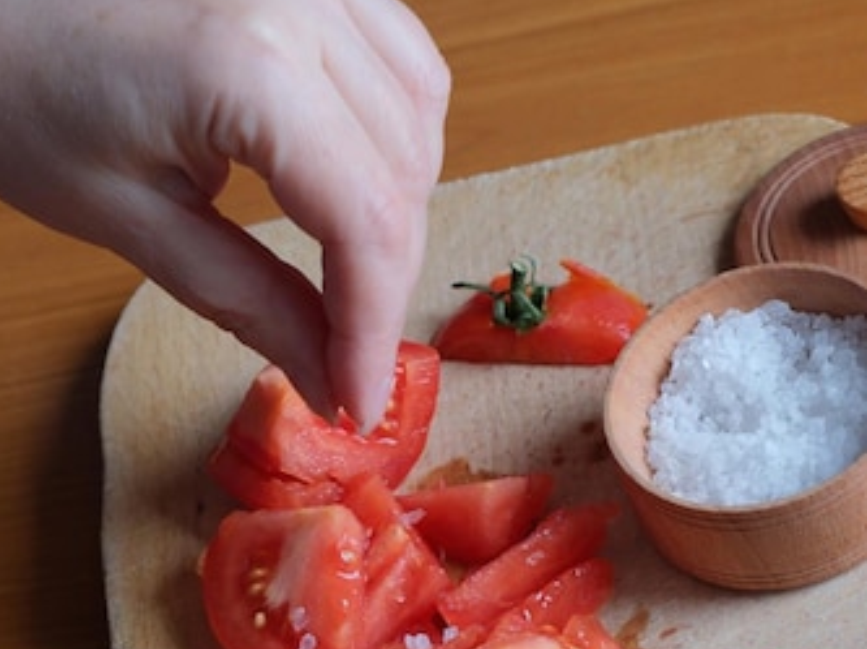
[request] depth of the red tomato slice located at column 318, row 447
[reply] Maybe 72.8cm.
[request] depth of the surface at column 19, row 423
[reply] Maybe 78.8cm.
[request] depth of the surface at column 618, row 144
[reply] Maybe 78.3cm.
